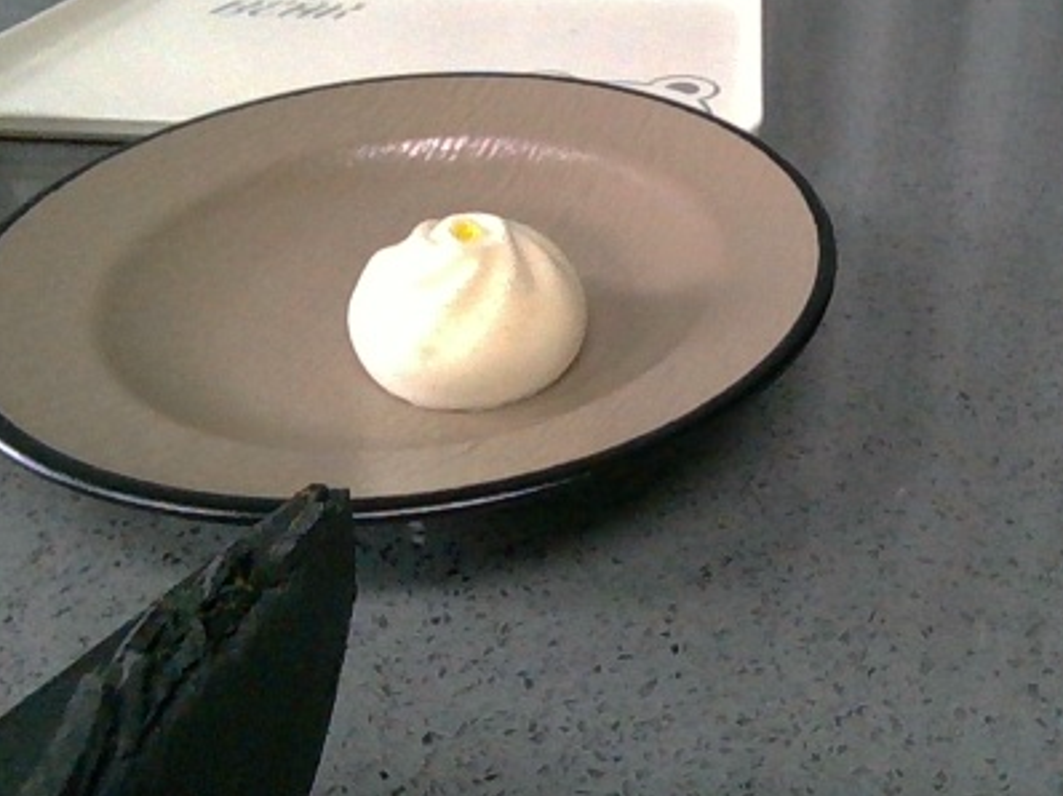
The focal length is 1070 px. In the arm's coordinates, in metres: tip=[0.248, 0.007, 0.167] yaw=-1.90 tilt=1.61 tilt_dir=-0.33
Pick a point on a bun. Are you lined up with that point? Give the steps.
Bun: pixel (468, 311)
Going straight down, the gripper lands: below the image
Gap right in the image ≈ -0.057 m
Gap up in the image ≈ 0.136 m
Image right, in the arm's axes = (cos(yaw), sin(yaw)) = (cos(-1.90), sin(-1.90)) = (-0.323, -0.946)
Image up, in the arm's axes = (-sin(yaw), cos(yaw)) = (0.946, -0.323)
Move = gap right × image right + gap up × image up = -0.057 × (-0.323, -0.946) + 0.136 × (0.946, -0.323) = (0.147, 0.010) m
New position = tip + move = (0.248, 0.007) + (0.147, 0.010) = (0.395, 0.017) m
Distance to move = √(0.147² + 0.010²) = 0.147 m
Lined up (within 0.02 m)? 0.147 ≥ 0.02, so no
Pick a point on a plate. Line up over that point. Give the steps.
Plate: pixel (145, 351)
Going straight down, the gripper lands: below the image
Gap right in the image ≈ -0.145 m
Gap up in the image ≈ 0.152 m
Image right, in the arm's axes = (cos(yaw), sin(yaw)) = (cos(-1.90), sin(-1.90)) = (-0.323, -0.946)
Image up, in the arm's axes = (-sin(yaw), cos(yaw)) = (0.946, -0.323)
Move = gap right × image right + gap up × image up = -0.145 × (-0.323, -0.946) + 0.152 × (0.946, -0.323) = (0.191, 0.088) m
New position = tip + move = (0.248, 0.007) + (0.191, 0.088) = (0.439, 0.095) m
Distance to move = √(0.191² + 0.088²) = 0.210 m
Lined up before moving (within 0.02 m)? 0.210 ≥ 0.02, so no
